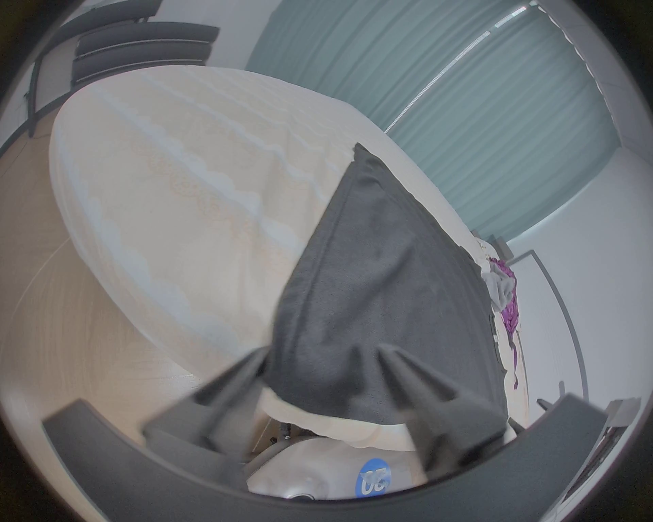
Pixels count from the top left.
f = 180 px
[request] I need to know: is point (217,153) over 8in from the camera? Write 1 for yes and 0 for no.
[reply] 0
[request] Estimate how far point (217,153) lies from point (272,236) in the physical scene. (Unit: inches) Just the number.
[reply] 3.5
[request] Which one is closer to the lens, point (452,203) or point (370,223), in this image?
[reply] point (370,223)
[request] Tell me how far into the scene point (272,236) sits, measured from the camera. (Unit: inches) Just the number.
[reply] 4.5
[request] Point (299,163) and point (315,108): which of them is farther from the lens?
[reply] point (315,108)
